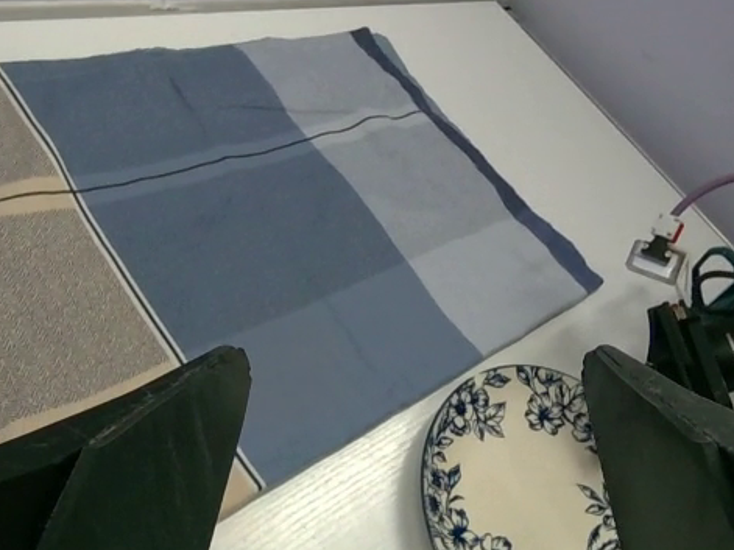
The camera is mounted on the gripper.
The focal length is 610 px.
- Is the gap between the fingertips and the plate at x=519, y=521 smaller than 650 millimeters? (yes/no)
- Yes.
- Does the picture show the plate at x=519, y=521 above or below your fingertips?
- Below.
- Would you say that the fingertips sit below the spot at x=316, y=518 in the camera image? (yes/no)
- No.
